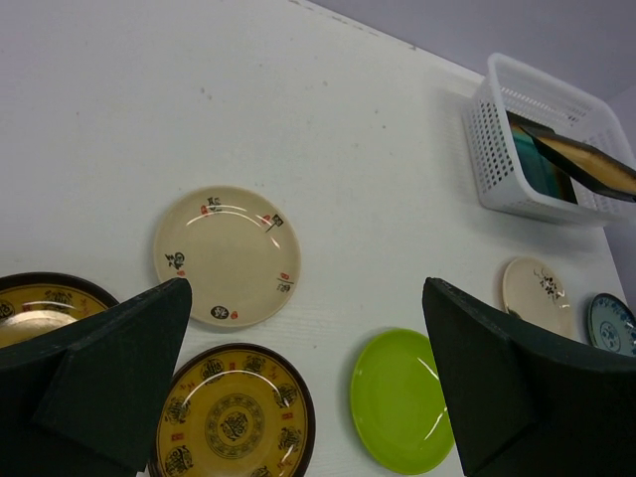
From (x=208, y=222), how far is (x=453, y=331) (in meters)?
0.332

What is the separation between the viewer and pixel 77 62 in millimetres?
403

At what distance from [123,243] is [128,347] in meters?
0.296

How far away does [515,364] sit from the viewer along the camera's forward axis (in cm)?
7.9

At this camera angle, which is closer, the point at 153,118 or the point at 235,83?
the point at 153,118

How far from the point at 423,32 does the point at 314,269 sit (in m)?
0.497

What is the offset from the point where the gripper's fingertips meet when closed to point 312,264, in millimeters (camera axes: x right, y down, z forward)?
(-3, 8, 297)

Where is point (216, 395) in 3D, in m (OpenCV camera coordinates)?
(-0.095, 0.138, 0.351)

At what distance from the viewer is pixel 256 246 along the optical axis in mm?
420

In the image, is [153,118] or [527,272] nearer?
[153,118]

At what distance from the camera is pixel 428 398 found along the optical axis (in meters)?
0.449

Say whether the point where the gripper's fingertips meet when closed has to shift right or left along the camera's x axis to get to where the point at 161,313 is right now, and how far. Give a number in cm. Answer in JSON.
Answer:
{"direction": "left", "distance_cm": 4.5}

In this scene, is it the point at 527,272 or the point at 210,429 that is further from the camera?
the point at 527,272

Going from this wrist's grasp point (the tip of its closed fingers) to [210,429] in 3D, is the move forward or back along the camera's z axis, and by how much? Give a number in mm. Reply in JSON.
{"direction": "forward", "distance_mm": 191}

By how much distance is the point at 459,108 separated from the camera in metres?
0.680

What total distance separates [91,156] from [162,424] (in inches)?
10.28

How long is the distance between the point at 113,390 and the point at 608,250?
2.927ft

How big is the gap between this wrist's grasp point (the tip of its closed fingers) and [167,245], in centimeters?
26.9

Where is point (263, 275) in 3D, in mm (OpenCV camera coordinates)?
(-60, 34, 412)

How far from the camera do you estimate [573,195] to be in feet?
2.327

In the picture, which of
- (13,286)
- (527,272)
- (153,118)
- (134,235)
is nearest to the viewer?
(13,286)

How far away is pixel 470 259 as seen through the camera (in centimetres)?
56.3

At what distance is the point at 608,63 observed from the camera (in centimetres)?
75.5

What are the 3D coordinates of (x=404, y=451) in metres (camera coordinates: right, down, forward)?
(0.090, 0.223, 0.412)

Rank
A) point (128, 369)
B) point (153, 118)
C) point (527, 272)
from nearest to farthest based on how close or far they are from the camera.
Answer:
point (128, 369) < point (153, 118) < point (527, 272)

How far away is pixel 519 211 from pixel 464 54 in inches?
12.87

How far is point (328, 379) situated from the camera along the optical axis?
408 millimetres
